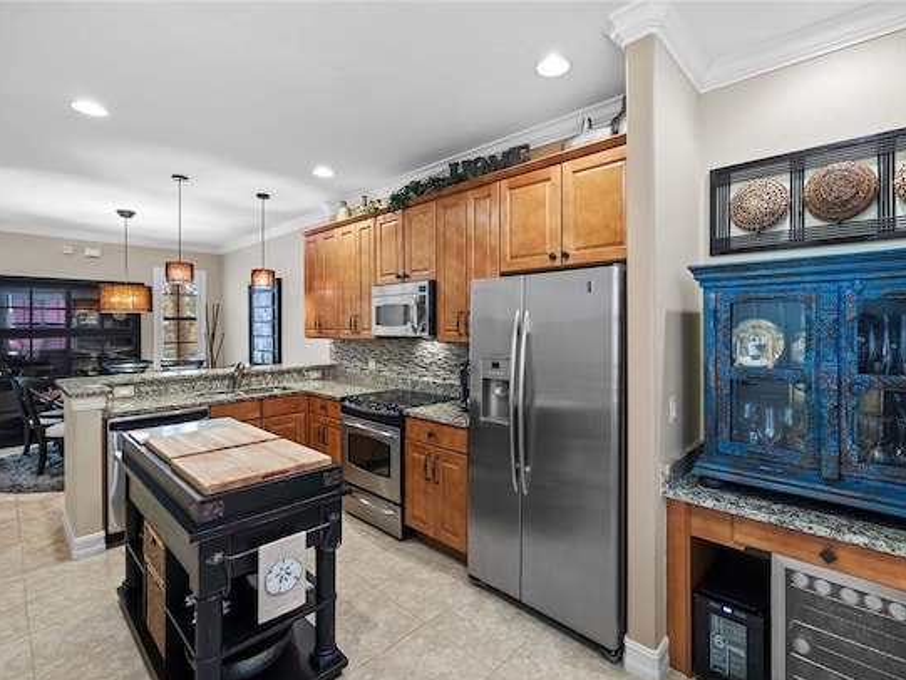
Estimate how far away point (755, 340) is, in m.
2.04
